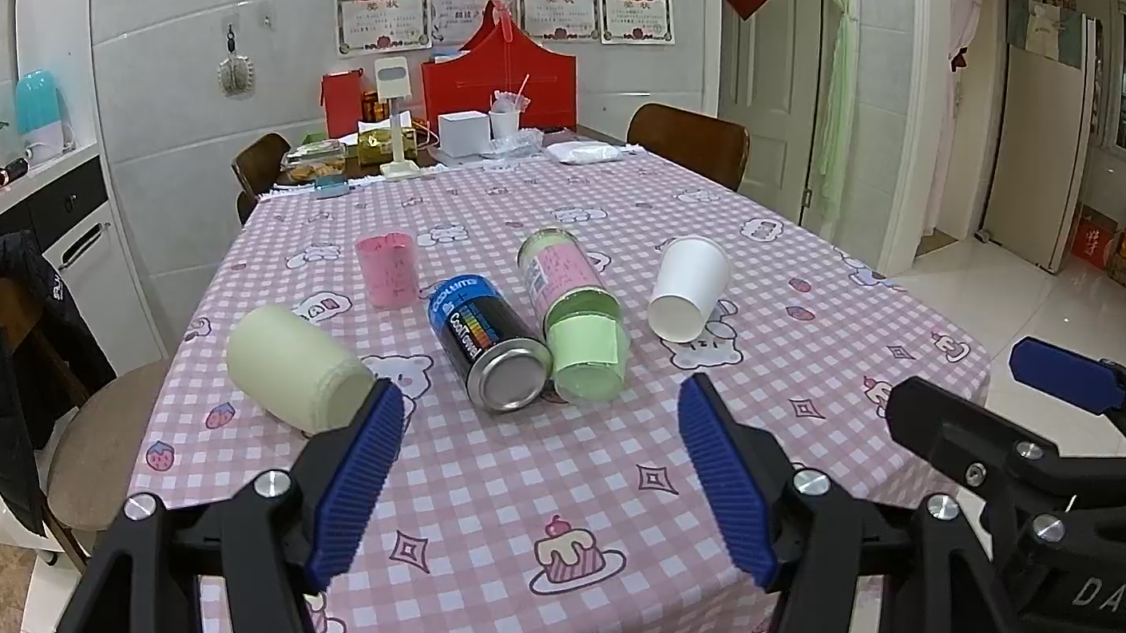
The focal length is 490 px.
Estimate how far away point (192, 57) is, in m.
1.092
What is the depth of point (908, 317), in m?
0.439
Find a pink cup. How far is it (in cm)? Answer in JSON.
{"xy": [387, 271], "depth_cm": 46.8}
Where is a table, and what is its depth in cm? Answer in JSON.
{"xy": [838, 363], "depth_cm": 38.3}
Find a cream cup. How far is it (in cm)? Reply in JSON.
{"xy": [295, 367], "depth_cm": 29.9}
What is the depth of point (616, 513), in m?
0.268
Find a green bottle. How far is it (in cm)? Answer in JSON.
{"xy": [575, 315], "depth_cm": 36.8}
